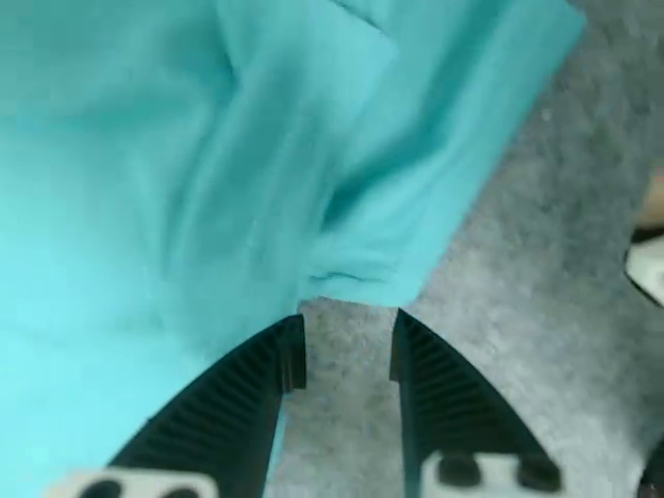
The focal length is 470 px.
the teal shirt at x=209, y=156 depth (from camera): 159mm
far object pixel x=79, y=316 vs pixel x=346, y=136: pixel x=79, y=316
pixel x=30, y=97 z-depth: 151mm
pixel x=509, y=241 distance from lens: 173mm
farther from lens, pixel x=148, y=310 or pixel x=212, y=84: pixel x=148, y=310
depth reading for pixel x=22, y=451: 214mm
